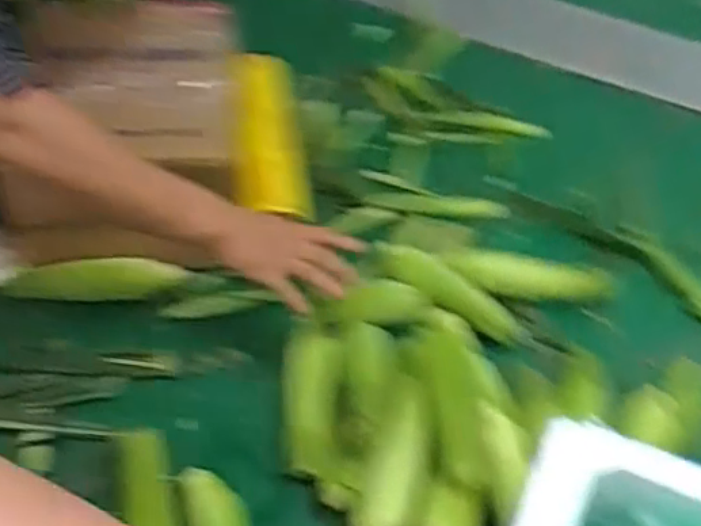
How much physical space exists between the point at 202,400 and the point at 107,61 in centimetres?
53.8

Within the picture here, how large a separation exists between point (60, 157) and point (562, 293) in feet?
2.274

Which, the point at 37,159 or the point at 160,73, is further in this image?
the point at 160,73

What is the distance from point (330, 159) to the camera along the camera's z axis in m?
1.415

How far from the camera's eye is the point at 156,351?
1010mm

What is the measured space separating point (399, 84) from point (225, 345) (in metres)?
0.615

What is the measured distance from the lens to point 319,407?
3.002 ft

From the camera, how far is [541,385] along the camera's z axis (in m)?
1.010

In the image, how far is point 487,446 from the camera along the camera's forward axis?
830mm

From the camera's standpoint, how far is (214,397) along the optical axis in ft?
3.250

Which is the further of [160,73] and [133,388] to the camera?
[160,73]

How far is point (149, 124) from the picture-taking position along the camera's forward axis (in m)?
1.056

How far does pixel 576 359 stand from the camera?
1085 mm

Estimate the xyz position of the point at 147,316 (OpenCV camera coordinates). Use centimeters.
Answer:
(-27.8, 7.3, 108.5)

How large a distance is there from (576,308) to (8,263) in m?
0.780

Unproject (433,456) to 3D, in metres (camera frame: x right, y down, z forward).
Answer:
(0.088, 0.205, 0.835)

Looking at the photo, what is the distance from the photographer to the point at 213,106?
1.084 m

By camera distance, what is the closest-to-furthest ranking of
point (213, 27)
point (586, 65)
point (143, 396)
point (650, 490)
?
point (650, 490) < point (143, 396) < point (213, 27) < point (586, 65)

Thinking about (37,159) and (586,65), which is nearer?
(37,159)

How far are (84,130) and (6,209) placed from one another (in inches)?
10.91

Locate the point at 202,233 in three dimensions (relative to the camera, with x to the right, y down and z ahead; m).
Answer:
(-0.169, -0.033, 0.905)

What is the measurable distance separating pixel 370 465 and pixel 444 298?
334mm

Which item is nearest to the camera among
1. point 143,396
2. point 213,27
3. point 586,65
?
point 143,396
